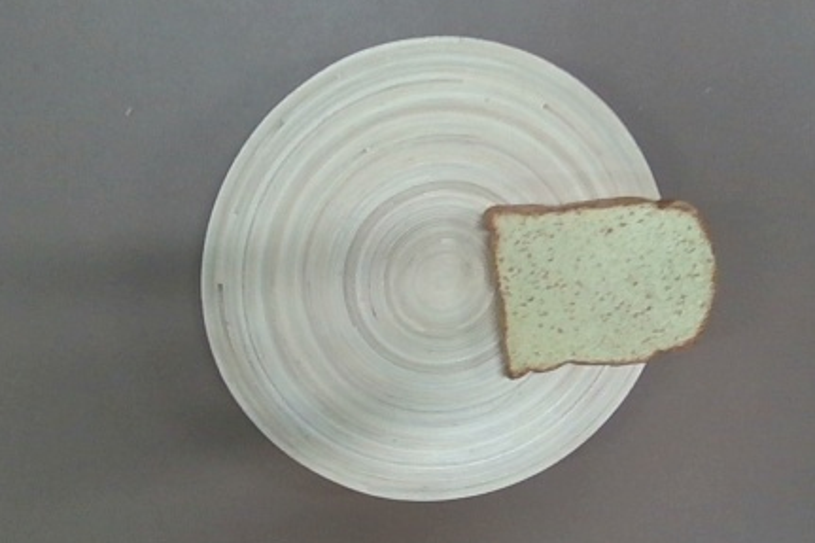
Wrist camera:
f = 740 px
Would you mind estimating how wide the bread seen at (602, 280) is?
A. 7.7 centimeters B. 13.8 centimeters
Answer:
B
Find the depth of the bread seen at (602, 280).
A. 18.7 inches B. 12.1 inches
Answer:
A
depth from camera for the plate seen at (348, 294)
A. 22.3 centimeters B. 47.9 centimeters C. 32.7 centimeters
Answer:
B
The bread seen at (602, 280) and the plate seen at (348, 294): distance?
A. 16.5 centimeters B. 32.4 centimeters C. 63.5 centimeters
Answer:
A
